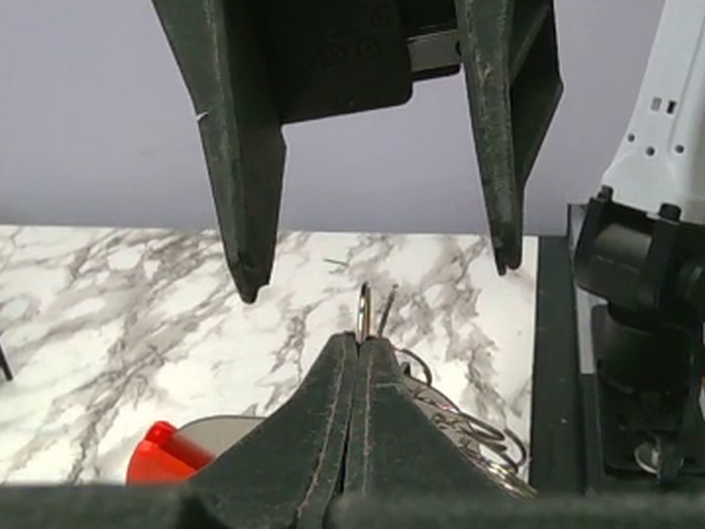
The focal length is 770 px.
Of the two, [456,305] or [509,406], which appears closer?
[509,406]

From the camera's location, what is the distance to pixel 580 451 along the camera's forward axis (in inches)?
20.32

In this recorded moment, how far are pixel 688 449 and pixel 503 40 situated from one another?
16.56 inches

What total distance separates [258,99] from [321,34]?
2.9cm

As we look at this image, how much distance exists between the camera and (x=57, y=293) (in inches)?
30.56

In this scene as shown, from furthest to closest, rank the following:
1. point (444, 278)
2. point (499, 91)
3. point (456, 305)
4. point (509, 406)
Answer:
point (444, 278), point (456, 305), point (509, 406), point (499, 91)

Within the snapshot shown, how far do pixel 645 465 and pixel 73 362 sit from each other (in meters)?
0.464

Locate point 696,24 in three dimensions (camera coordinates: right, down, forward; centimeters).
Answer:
(20.4, -14.2, 44.2)

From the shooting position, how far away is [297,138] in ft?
2.800

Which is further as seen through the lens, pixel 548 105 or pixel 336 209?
pixel 336 209

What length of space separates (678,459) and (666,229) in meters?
0.150

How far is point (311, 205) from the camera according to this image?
888 mm

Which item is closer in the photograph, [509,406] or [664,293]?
[664,293]

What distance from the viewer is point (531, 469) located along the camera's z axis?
50.6cm

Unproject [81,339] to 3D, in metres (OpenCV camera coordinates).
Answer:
(-0.242, 0.067, 0.700)

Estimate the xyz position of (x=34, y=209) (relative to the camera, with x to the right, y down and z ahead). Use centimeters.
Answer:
(-40.1, -7.0, 99.1)

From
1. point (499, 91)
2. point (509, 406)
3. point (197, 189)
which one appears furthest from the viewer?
point (197, 189)

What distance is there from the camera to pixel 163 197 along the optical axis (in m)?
0.930

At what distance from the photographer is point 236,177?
16.1 centimetres

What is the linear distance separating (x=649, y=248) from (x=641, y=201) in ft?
0.101

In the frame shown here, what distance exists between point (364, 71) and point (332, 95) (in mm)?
11

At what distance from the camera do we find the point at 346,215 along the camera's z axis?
88.3 centimetres

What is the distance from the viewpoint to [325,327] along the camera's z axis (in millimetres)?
679
